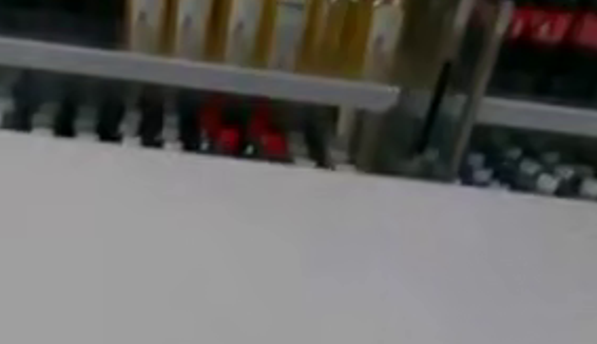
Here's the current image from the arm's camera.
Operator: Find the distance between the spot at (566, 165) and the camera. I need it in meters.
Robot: 1.34 meters.
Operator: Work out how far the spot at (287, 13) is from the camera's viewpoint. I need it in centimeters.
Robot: 107 centimeters.
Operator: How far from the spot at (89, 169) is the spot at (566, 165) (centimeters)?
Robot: 104 centimeters.
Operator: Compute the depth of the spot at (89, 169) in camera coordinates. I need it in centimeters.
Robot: 50 centimeters.
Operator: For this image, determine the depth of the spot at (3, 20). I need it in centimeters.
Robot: 99 centimeters.
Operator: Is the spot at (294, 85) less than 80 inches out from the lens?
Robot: Yes.
